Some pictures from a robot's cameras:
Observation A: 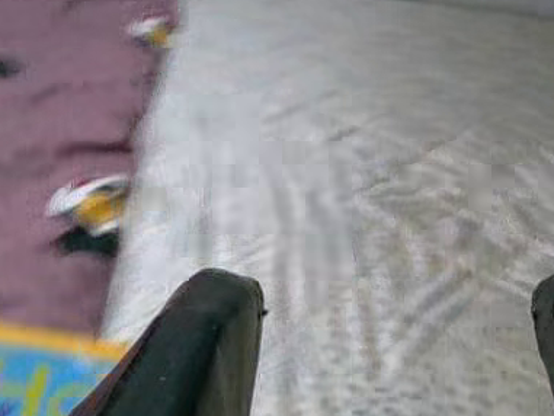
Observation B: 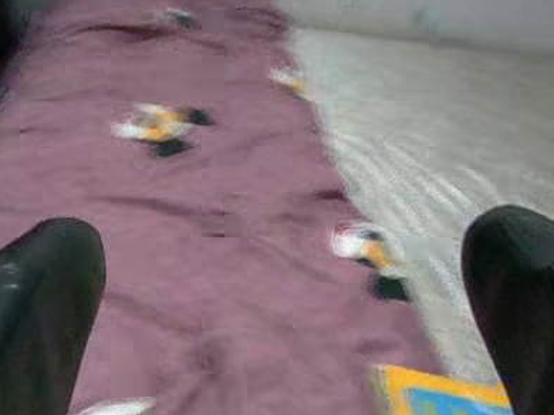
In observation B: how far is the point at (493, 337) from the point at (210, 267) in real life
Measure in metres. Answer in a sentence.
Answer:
Between the point at (210, 267) and the point at (493, 337), the distance is 0.435 m.
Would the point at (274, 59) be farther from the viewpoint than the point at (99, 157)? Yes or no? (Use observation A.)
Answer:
Yes.
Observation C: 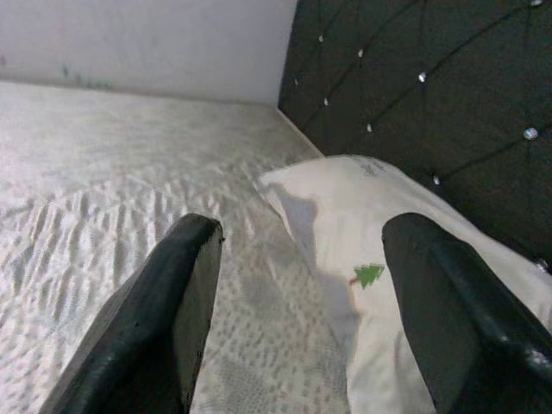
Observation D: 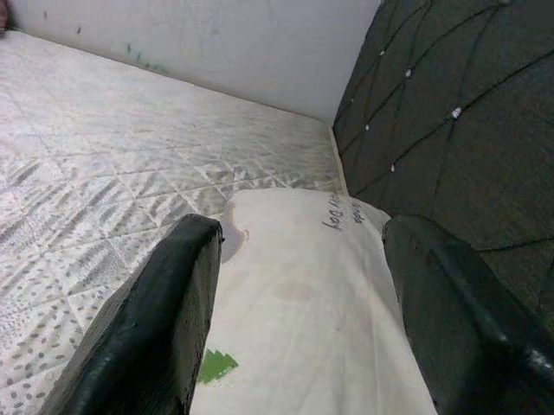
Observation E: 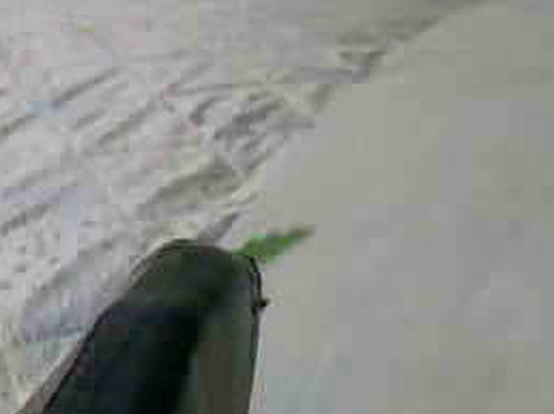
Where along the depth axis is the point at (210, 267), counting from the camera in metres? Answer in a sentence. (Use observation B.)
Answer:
Measured from the camera, the point at (210, 267) is 0.517 m away.
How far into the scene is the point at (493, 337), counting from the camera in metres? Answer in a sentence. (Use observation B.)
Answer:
The point at (493, 337) has a depth from the camera of 0.094 m.
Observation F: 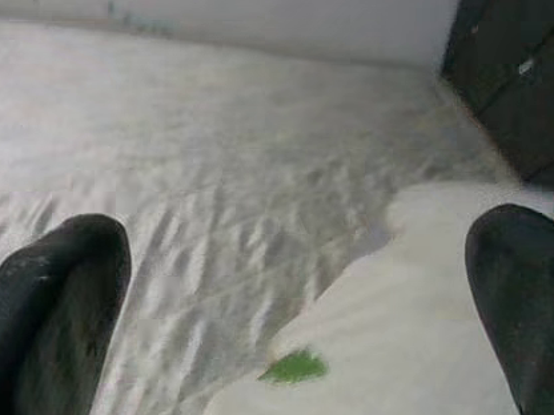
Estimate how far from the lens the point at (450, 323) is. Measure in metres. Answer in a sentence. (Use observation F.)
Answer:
From where the picture was taken, the point at (450, 323) is about 0.375 m away.
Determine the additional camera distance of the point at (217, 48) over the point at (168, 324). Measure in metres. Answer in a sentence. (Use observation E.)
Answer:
Along the optical axis, the point at (217, 48) is offset behind the point at (168, 324) by 0.776 m.
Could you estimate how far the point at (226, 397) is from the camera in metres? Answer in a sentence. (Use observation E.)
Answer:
The camera sees the point at (226, 397) at a depth of 0.089 m.
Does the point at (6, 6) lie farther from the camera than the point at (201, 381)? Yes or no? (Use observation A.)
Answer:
Yes.
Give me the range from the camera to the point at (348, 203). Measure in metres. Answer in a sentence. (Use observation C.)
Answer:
The range from the camera to the point at (348, 203) is 0.654 m.
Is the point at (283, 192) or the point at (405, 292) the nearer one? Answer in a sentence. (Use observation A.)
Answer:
Looking at the point at (283, 192) and the point at (405, 292), what sits nearer the lens is the point at (405, 292).
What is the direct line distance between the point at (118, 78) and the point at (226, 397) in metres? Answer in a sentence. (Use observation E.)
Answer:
As the crow flies, the point at (118, 78) to the point at (226, 397) is 0.709 m.
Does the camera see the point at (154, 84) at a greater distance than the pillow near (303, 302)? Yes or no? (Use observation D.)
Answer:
Yes.
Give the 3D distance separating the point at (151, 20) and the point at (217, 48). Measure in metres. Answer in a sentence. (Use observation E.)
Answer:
The point at (217, 48) lies at a distance from the point at (151, 20) of about 0.102 m.
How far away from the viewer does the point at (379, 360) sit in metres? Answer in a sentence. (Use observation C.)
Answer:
The image puts the point at (379, 360) at a depth of 0.459 m.
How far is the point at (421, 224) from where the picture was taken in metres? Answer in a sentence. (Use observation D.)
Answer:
The depth of the point at (421, 224) is 0.090 m.
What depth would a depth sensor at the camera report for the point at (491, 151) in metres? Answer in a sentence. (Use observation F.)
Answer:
Seen from the camera, the point at (491, 151) lies at a depth of 0.988 m.
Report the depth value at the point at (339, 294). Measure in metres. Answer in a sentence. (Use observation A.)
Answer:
From the lens, the point at (339, 294) is about 0.511 m away.
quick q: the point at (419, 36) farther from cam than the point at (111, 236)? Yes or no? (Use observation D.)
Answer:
Yes.
